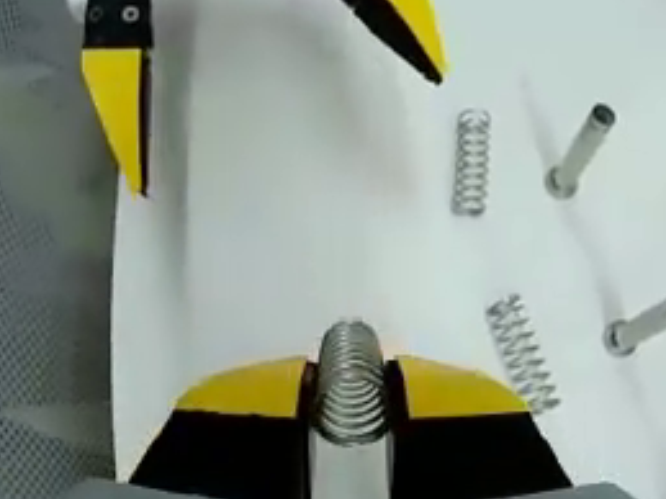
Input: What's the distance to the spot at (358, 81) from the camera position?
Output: 0.271 m
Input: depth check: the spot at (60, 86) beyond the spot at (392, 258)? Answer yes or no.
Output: yes
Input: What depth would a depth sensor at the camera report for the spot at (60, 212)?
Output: 0.281 m
